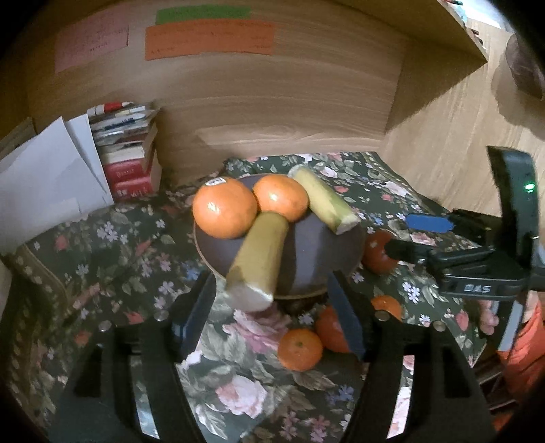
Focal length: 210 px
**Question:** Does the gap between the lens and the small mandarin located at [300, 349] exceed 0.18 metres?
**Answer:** no

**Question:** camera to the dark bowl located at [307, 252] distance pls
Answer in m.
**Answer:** approx. 0.225 metres

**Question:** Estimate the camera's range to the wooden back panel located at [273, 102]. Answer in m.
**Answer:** approx. 0.331 metres

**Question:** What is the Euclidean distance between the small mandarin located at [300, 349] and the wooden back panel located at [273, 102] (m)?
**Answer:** approx. 0.364 metres

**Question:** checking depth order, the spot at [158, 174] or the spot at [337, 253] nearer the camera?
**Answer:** the spot at [337, 253]

